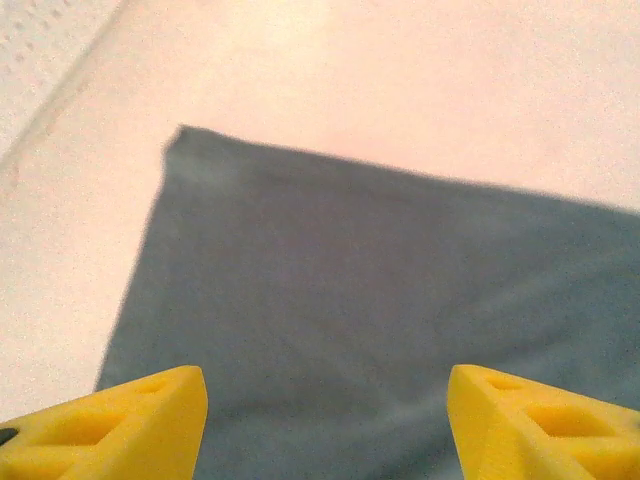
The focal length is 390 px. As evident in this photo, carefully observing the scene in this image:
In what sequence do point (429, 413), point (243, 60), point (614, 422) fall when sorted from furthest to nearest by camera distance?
1. point (243, 60)
2. point (429, 413)
3. point (614, 422)

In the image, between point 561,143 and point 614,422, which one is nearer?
point 614,422

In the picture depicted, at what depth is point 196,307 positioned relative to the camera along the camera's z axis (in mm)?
218

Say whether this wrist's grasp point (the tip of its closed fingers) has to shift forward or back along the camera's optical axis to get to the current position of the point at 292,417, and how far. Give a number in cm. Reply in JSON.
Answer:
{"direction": "forward", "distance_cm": 10.9}

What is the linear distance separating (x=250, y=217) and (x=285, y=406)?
0.106 m

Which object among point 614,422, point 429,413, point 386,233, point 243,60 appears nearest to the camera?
point 614,422

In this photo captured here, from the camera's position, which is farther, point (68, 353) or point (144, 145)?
point (144, 145)

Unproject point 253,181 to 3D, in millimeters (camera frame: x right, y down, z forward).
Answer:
(-40, -35, 236)

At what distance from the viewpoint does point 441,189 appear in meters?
0.236

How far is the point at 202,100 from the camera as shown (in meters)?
0.248

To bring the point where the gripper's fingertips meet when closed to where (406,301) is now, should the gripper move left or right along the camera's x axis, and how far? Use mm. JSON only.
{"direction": "right", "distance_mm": 46}

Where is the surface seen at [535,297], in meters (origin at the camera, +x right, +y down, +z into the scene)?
(0.122, 0.033, 0.221)

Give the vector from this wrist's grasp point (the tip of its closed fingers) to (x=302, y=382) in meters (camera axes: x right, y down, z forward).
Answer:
(-0.011, 0.041, 0.114)

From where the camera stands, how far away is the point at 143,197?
23.2cm

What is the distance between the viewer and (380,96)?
251mm

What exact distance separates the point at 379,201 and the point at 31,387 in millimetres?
215

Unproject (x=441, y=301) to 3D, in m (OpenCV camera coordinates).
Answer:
(0.068, 0.035, 0.220)

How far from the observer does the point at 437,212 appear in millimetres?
233

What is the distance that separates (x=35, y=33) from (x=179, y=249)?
0.131 meters

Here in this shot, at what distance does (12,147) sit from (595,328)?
35.4 cm

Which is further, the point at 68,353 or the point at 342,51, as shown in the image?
the point at 342,51

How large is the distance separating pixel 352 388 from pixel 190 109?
0.631 feet

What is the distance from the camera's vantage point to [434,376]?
21.0cm

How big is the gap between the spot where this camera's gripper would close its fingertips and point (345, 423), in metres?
0.125

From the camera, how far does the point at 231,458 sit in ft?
0.649

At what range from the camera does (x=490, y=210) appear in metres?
0.234

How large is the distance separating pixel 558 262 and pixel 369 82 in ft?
0.521
